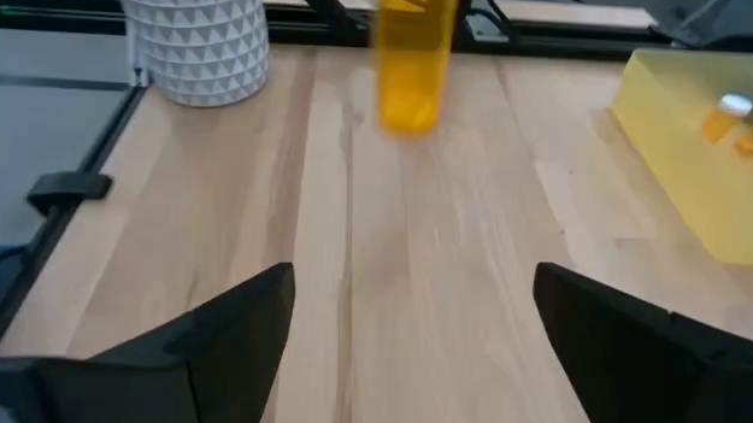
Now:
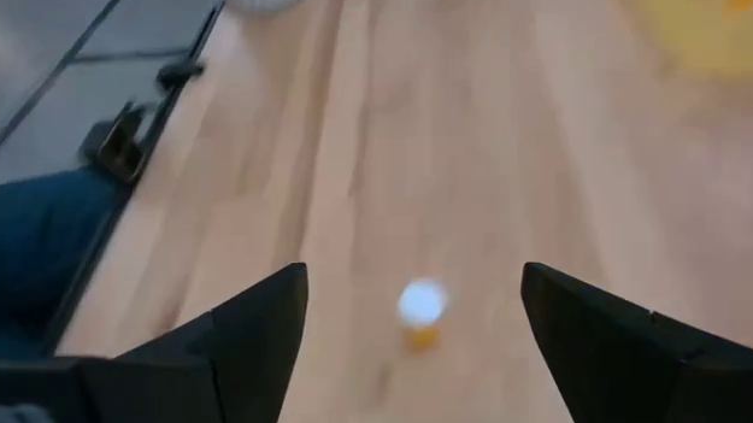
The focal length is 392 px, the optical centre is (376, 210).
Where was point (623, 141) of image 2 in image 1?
hidden
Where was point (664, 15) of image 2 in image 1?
[675, 179]
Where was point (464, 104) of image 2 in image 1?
[476, 279]
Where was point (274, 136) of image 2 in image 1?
hidden
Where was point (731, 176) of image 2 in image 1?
out of view
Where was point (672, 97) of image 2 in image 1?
[705, 285]
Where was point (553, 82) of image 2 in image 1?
[574, 253]
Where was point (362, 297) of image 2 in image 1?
out of view
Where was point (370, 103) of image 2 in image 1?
[353, 267]
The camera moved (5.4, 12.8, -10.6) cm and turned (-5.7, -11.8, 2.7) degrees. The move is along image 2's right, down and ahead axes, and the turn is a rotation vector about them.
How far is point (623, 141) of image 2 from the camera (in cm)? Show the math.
Match in image 1: hidden, so can't triangulate
Estimated depth ~ 34.9 cm
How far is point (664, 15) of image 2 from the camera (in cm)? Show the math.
Match in image 1: (675, 179)
Lens distortion: small
Without the rotation = (675, 179) rotated by (5.7, 11.8, -2.7) degrees = (833, 108)
Disparity in x = 833 - 664 = 169 px
Pixels from centre = 833 - 376 = 457 px
Depth = (focal length * move right - pixels from centre * move ahead) / disparity = (392 * 5.4 - 457 * (-10.6)) / 169 = (2116.8 - (-4844.2)) / 169 = 6961 / 169 = 41.2 cm
